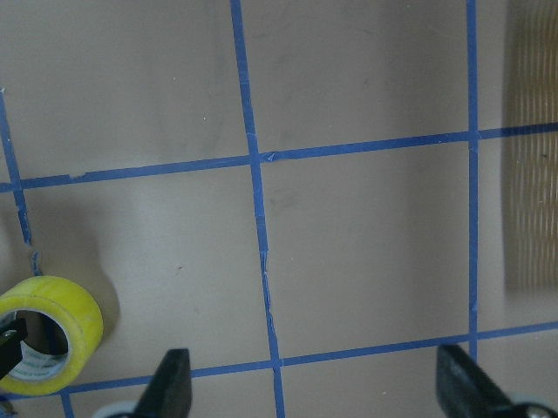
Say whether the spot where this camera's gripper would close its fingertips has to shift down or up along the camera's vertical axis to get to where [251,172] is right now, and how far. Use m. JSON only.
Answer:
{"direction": "up", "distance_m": 0.097}

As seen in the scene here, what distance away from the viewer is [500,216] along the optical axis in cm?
45.8

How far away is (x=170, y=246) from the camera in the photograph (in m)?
0.44

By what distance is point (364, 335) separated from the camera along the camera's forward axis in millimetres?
479

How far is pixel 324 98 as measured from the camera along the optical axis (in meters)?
0.42

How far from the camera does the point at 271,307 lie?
1.516 feet

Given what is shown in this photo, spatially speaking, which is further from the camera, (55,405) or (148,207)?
(55,405)

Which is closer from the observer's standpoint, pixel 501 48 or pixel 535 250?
pixel 501 48

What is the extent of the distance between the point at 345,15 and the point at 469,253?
0.29m

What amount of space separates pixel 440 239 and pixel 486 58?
19.7 cm

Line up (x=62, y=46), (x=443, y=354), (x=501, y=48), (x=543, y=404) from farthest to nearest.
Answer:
(x=543, y=404) → (x=501, y=48) → (x=62, y=46) → (x=443, y=354)

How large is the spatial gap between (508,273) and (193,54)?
1.401 feet

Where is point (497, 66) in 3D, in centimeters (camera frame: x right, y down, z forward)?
(22.7, -15.1, 42.2)

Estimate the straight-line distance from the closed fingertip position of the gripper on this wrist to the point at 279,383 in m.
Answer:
0.36

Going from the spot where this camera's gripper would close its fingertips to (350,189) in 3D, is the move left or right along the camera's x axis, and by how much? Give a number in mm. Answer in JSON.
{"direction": "right", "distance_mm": 64}

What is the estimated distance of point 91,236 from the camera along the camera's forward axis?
1.405 ft

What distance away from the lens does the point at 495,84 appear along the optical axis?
0.43 m

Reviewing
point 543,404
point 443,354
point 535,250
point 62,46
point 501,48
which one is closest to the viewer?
point 443,354

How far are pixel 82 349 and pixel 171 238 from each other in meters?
0.14

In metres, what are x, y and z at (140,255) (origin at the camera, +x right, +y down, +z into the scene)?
(-0.151, 0.049, 0.438)

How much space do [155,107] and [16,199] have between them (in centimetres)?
17.3

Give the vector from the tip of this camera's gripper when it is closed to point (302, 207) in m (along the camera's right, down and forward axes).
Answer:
(0.013, -0.061, 0.279)

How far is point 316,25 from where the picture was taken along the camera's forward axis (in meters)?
0.40

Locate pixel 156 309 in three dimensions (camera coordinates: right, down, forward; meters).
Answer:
(-0.138, 0.111, 0.452)

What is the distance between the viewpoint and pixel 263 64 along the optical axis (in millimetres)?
404

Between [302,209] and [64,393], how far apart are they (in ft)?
1.15

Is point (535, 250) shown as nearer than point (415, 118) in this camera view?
No
